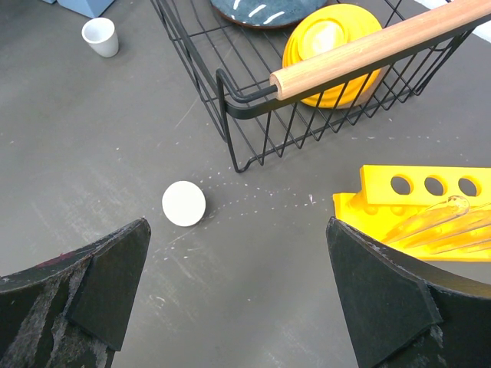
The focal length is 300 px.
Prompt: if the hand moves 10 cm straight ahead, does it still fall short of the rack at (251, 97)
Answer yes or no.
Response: no

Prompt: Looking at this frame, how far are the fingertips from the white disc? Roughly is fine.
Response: 21 cm

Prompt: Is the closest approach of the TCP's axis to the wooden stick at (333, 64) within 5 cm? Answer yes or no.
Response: no

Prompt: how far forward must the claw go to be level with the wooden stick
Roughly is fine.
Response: 10 cm

